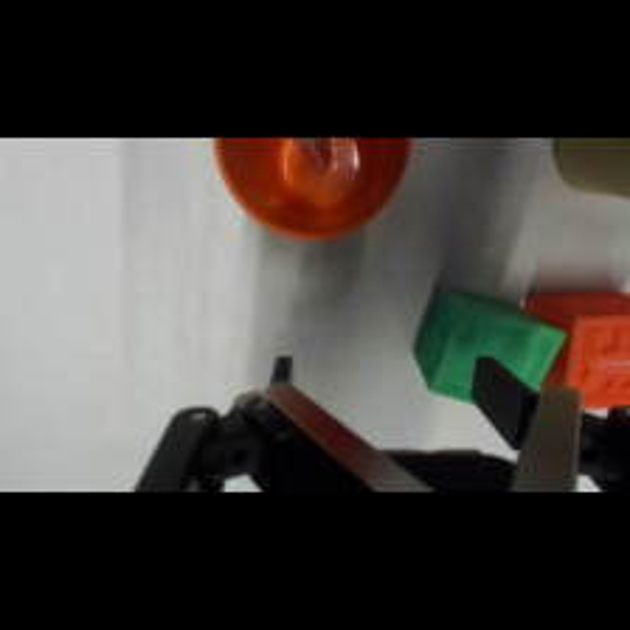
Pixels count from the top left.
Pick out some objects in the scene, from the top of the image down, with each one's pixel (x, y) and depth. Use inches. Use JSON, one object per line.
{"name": "orange bowl", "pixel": [271, 178], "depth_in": 7.6}
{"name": "green block", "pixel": [459, 327], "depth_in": 7.2}
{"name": "red block", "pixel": [594, 355], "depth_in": 7.1}

